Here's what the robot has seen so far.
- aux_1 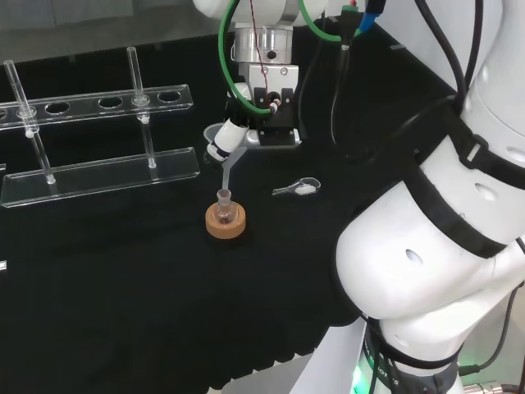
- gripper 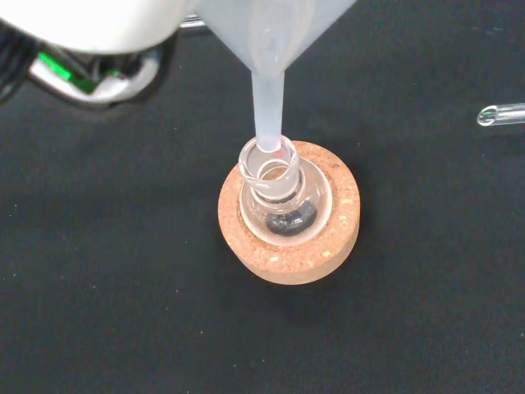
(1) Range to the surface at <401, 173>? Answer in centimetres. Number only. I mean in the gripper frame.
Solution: 30.0
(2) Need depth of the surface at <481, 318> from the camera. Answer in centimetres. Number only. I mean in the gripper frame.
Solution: 26.3
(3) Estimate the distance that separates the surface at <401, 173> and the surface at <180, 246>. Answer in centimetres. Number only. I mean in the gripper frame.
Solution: 14.0
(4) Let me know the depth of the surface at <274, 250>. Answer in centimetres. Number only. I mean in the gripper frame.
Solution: 27.0
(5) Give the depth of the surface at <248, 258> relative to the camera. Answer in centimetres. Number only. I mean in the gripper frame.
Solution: 27.0
